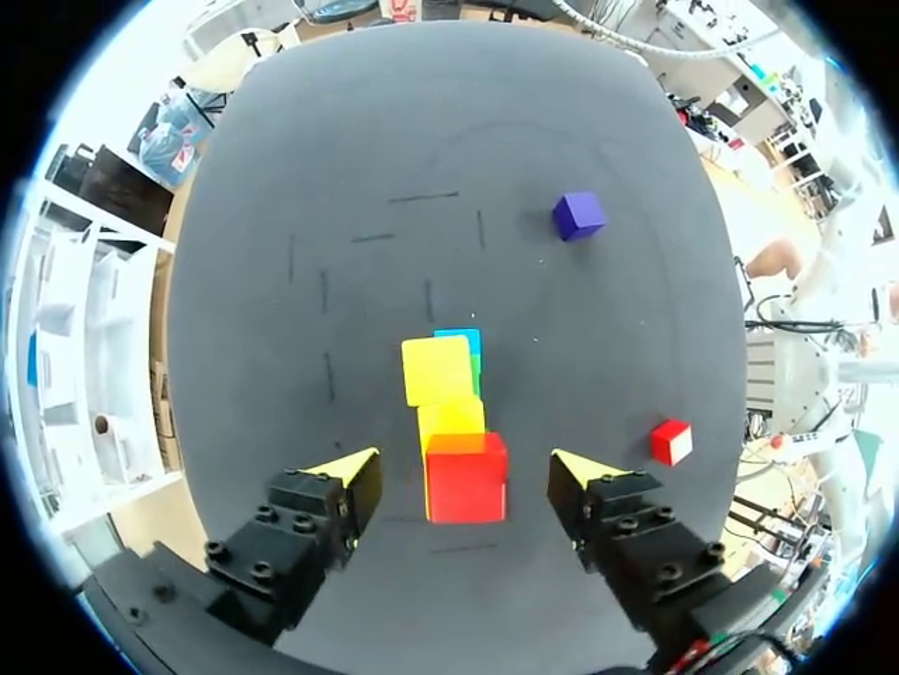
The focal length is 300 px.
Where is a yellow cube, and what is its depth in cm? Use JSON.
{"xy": [436, 362], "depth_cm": 13.3}
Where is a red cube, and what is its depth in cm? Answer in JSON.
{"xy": [672, 436], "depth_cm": 20.4}
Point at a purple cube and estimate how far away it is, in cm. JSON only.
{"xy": [579, 214], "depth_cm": 20.3}
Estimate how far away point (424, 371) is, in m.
0.13
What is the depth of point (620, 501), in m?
0.06
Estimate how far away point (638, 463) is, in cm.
22.8
